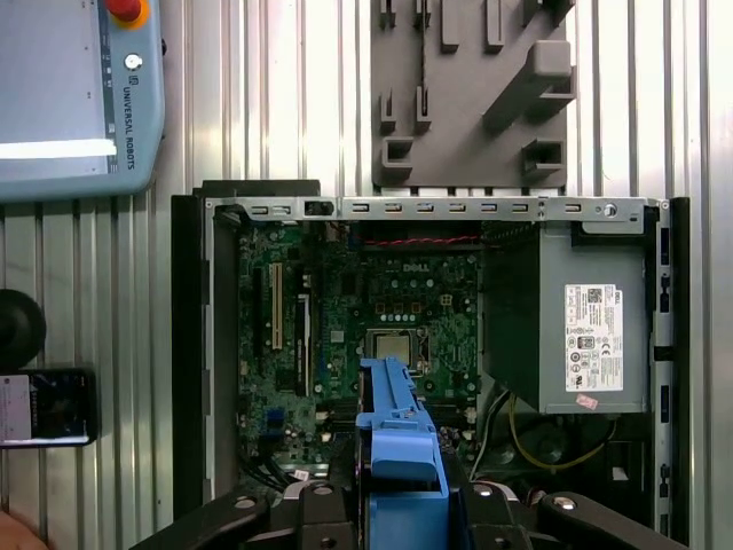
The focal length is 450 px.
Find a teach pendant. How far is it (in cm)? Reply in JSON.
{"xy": [69, 92], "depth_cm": 44.1}
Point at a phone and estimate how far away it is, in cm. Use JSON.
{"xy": [46, 407], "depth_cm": 46.0}
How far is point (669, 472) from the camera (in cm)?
31.7
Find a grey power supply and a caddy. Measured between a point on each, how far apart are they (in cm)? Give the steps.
Grey power supply: pixel (585, 332), depth ≈ 32.6 cm
Caddy: pixel (402, 431), depth ≈ 12.7 cm
Difference in the image plane ≈ 14.9 cm
Depth difference = 32.6 - 12.7 = 19.9 cm
Distance = √(difference in the image plane² + depth difference²) = √(14.9² + 19.9²) = 24.9 cm
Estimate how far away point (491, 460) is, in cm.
46.8
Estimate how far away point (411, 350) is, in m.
0.46
